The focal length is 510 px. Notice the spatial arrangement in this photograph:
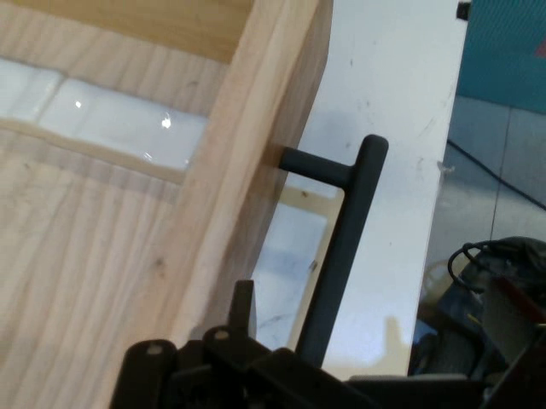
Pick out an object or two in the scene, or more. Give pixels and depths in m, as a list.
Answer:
- handle [345,231]: 0.279 m

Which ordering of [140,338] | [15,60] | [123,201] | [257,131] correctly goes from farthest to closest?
[15,60] > [123,201] > [257,131] > [140,338]

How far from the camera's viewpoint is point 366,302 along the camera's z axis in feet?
1.087

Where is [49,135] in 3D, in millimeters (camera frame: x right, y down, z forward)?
(-145, -44, 338)

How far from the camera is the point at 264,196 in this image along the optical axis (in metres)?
0.291

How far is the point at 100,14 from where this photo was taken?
1.146ft

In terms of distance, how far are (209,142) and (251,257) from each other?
0.090 meters

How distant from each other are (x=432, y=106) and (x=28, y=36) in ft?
0.973

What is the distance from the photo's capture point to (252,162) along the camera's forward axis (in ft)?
0.796

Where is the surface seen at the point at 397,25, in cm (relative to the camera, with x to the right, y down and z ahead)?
(9.4, -13.6, 39.5)

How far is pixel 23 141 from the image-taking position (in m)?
0.353

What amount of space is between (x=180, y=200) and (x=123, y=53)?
0.179 meters

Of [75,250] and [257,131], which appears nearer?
[257,131]

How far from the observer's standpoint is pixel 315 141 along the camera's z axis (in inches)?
14.54

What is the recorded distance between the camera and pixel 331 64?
0.389 meters

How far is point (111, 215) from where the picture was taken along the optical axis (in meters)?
0.338

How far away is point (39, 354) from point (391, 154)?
262 mm
